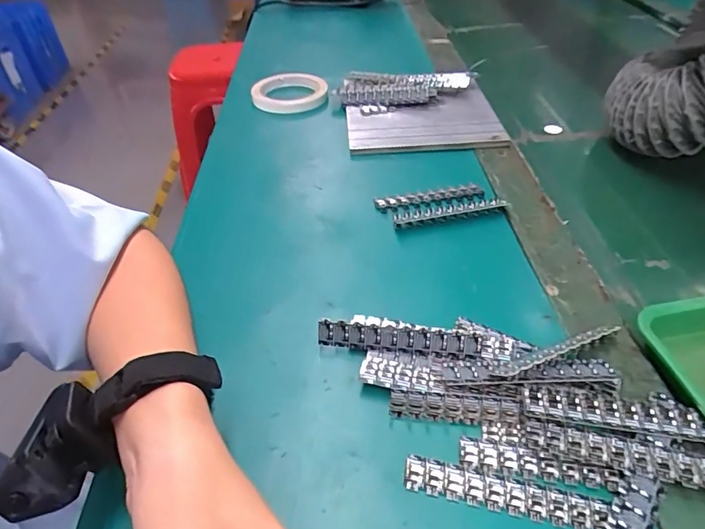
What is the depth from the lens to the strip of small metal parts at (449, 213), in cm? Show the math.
Edge pixels: (393, 221), (506, 202)
Actual size across the view ≈ 10.8 cm
Size in pixels = √((506 - 393)² + (221 - 202)²) = 115 px
Focal length ≈ 470 px
Depth = focal length · actual size / size in pixels = 470 · 10.8 / 115 = 44.1 cm
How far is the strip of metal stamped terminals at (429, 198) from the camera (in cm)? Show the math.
Edge pixels: (374, 205), (482, 189)
Actual size across the view ≈ 10.7 cm
Size in pixels = √((482 - 374)² + (205 - 189)²) = 109 px
Depth = focal length · actual size / size in pixels = 470 · 10.7 / 109 = 46.1 cm
